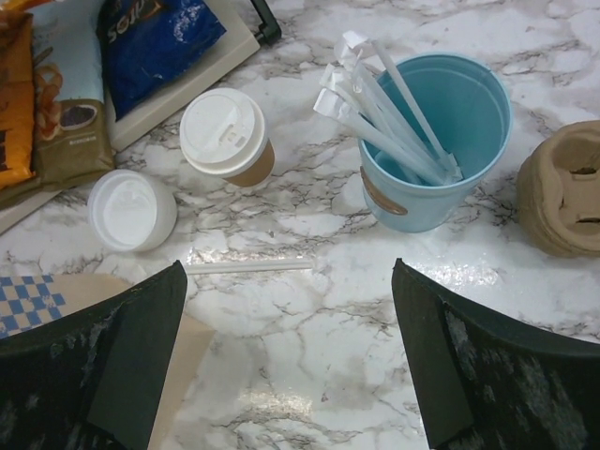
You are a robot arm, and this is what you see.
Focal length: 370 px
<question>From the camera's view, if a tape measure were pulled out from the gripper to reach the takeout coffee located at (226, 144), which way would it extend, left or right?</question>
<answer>left</answer>
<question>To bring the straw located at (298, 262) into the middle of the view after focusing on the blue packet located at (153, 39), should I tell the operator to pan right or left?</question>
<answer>right</answer>
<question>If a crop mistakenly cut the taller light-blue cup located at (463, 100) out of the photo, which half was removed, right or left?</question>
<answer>right</answer>
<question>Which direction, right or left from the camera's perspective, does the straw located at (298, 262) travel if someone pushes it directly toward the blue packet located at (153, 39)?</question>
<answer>left</answer>
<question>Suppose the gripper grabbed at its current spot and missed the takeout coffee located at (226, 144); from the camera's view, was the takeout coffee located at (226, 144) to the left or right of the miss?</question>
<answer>left</answer>
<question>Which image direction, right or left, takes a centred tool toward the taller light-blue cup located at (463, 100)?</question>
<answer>right</answer>
